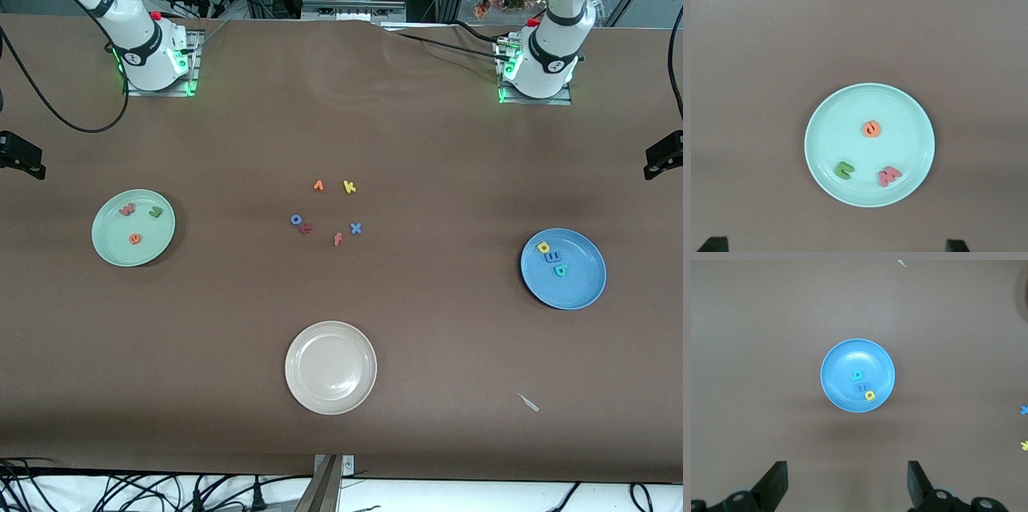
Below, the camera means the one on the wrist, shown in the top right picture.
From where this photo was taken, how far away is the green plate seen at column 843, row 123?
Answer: 22.6 inches
